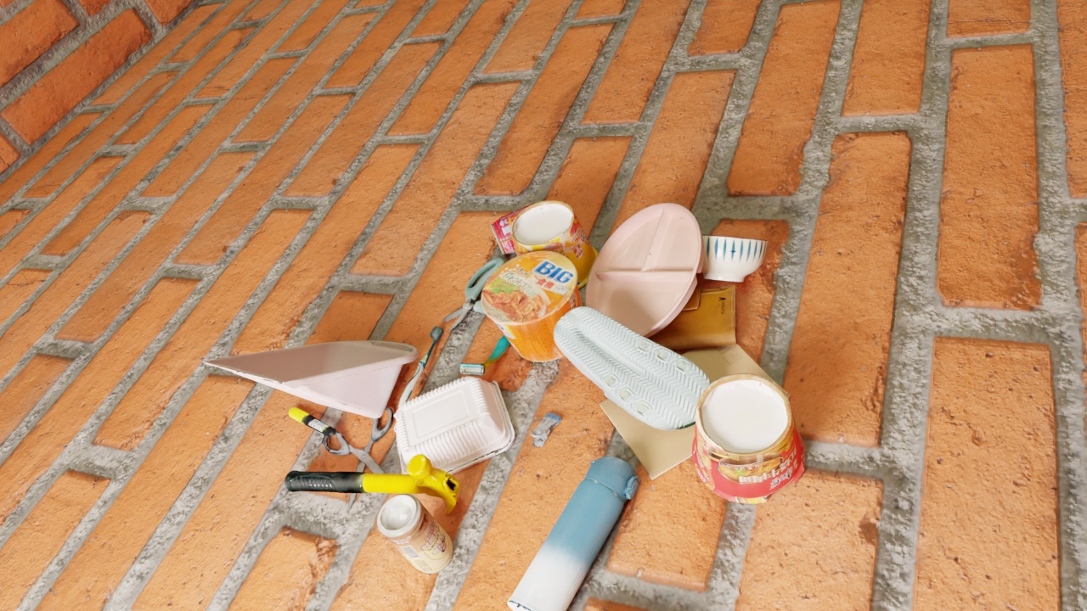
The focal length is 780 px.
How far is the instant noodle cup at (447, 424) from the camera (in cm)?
113.0
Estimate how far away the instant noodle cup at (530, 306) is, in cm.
119.0
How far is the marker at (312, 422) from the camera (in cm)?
123.6
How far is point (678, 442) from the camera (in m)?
1.053
